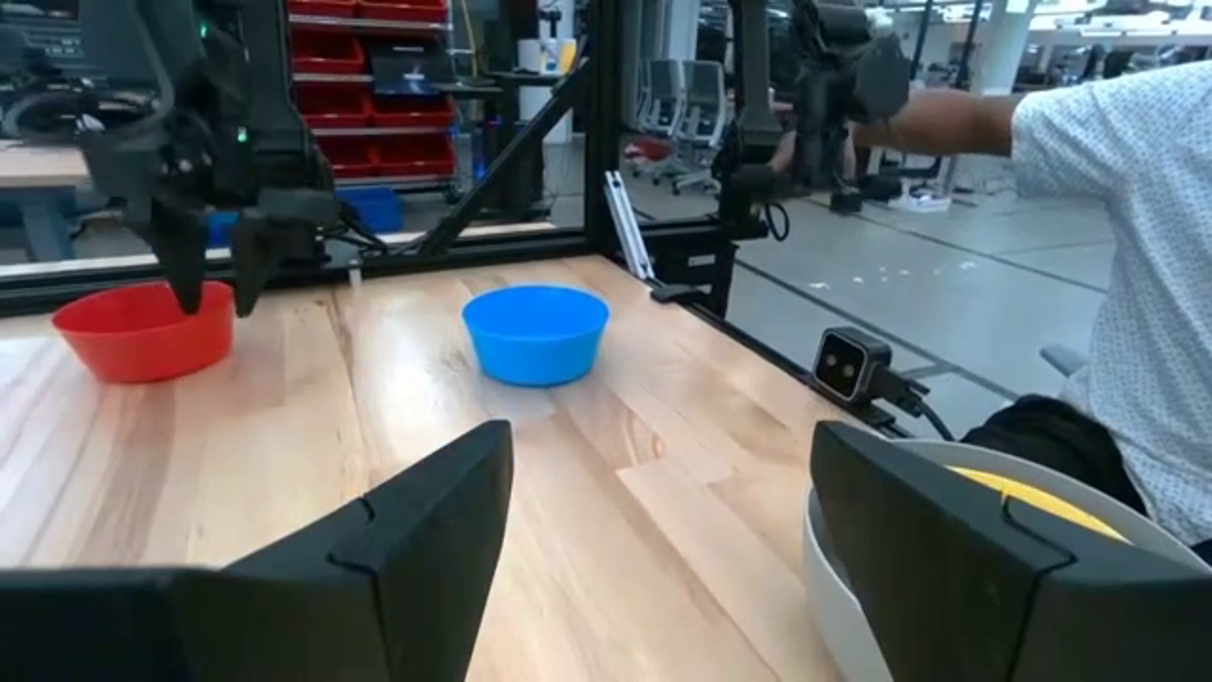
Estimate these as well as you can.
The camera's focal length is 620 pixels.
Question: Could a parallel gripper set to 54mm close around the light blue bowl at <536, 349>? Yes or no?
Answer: no

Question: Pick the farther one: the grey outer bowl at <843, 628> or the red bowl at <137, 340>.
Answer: the red bowl

